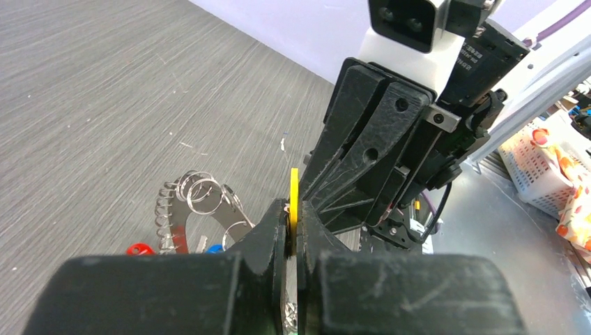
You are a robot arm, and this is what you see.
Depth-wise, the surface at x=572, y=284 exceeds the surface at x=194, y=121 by 16 centimeters.
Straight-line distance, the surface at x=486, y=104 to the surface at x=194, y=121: 35 centimeters.
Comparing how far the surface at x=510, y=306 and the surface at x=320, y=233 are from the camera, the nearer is the surface at x=510, y=306.
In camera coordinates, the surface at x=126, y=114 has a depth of 38 centimeters.
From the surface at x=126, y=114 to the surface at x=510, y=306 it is 43 centimeters.
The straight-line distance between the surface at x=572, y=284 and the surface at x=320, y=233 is 75 centimeters.
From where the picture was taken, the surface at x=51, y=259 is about 25 centimeters away.
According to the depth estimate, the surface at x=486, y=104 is 27 centimeters from the camera.
